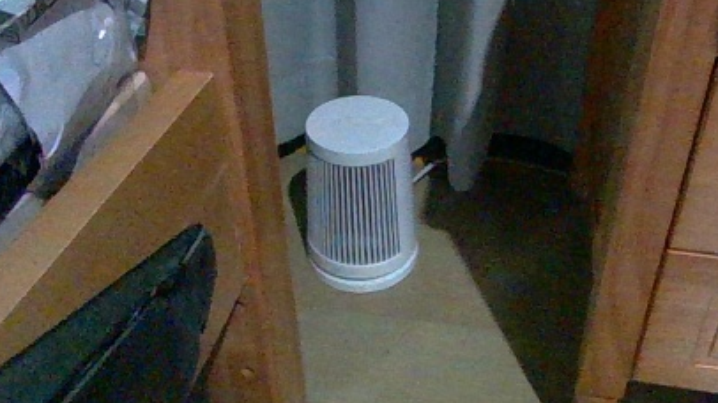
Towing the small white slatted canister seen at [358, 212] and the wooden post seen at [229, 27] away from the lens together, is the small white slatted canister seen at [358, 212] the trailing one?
no
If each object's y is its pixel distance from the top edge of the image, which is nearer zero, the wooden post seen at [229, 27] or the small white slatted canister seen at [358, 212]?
the wooden post
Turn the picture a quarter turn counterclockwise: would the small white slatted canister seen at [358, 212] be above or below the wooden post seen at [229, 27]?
above
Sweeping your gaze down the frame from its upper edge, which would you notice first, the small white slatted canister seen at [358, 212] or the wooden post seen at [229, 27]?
the wooden post
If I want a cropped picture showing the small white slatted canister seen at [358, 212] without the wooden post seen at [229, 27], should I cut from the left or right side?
left
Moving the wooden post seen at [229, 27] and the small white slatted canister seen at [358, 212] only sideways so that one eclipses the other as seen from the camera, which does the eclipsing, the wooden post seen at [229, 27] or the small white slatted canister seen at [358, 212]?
the wooden post
